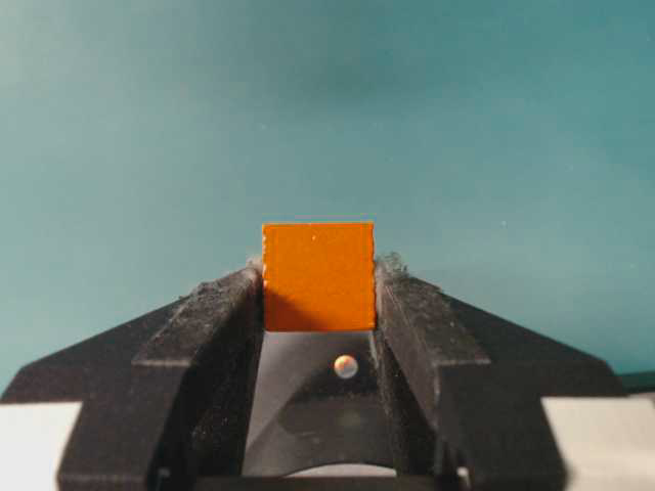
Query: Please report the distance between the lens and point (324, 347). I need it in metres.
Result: around 0.309 meters
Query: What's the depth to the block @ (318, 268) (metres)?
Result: around 0.150 meters
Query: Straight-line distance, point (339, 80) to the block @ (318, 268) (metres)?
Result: around 0.191 meters
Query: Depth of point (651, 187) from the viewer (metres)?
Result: around 0.320 meters
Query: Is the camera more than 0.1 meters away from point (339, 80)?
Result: yes
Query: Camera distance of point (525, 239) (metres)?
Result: around 0.321 meters
